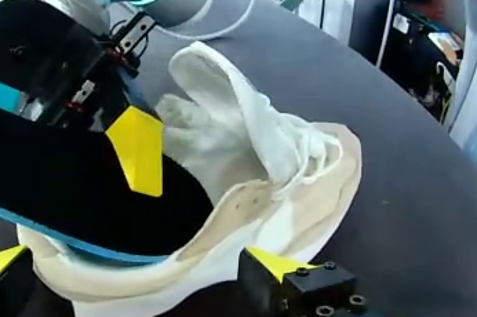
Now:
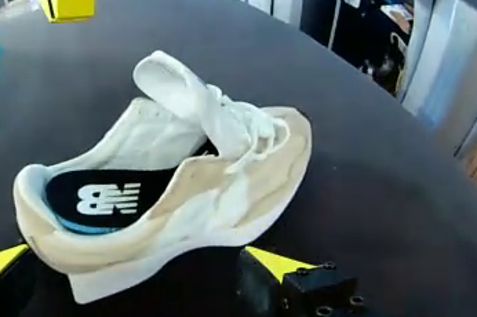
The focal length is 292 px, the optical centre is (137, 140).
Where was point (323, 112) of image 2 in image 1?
[373, 134]
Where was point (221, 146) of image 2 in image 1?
[269, 166]
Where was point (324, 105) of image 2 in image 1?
[374, 128]
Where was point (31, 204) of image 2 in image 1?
moved
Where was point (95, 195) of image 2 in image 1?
moved
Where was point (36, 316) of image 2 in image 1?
out of view
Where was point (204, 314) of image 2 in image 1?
out of view
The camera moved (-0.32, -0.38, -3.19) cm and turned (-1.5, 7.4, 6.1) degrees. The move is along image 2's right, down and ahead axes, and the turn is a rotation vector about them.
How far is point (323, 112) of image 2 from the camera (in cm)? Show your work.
In image 1: (373, 134)
Lens distortion: too large to triangulate
Estimated depth ~ 34.5 cm
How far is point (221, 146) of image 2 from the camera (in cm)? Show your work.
In image 1: (269, 166)
Lens distortion: too large to triangulate
Estimated depth ~ 18.7 cm
